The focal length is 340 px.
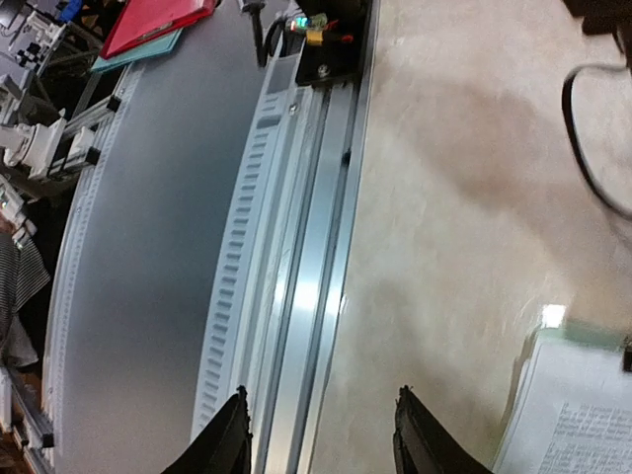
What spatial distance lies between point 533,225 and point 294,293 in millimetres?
183

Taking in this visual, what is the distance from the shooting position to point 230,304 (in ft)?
0.94

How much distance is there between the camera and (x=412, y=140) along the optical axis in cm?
24.9

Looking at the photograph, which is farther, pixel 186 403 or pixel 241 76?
pixel 241 76

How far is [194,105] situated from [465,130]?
33.5 centimetres

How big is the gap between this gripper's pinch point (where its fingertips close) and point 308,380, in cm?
15.5

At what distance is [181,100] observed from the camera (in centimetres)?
42.0

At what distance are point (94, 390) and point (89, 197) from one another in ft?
1.05

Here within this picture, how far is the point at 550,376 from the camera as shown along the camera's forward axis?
0.521 ft

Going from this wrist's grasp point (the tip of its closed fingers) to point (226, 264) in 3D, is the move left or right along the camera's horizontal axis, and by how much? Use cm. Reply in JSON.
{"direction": "left", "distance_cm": 8.4}

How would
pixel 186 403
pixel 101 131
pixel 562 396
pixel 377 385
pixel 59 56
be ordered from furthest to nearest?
pixel 59 56 > pixel 101 131 > pixel 186 403 > pixel 377 385 > pixel 562 396

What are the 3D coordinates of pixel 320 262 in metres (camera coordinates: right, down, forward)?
(0.002, 0.020, 0.259)

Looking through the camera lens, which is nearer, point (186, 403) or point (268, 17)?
point (186, 403)

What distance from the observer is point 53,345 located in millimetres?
456

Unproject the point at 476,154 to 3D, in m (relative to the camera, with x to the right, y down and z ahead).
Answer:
(0.116, -0.059, 0.223)

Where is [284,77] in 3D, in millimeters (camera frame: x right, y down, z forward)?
(-35, -169, 333)

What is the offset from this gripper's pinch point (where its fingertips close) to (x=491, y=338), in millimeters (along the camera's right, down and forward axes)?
(109, 12, 96)

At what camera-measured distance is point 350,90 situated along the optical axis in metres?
0.29

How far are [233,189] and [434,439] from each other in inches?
11.59

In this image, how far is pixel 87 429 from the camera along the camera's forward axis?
1.179 feet

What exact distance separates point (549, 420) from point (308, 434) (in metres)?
0.17

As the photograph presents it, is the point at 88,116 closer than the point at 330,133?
No

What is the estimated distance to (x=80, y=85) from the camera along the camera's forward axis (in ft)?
7.71

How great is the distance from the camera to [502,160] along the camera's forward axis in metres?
0.21

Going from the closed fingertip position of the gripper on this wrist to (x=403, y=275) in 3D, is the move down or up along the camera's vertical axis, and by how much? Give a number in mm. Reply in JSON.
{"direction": "up", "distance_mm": 26}

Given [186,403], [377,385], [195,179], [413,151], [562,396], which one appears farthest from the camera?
[195,179]

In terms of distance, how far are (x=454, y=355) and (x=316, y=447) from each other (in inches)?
4.86
